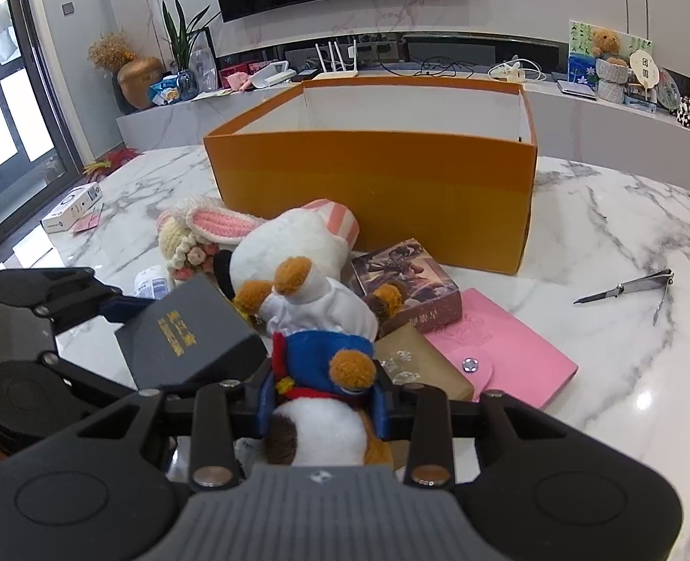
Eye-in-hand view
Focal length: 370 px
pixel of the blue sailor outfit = [324, 343]
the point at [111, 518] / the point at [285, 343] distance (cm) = 8.3
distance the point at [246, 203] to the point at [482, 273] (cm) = 22.3
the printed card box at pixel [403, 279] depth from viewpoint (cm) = 24.6
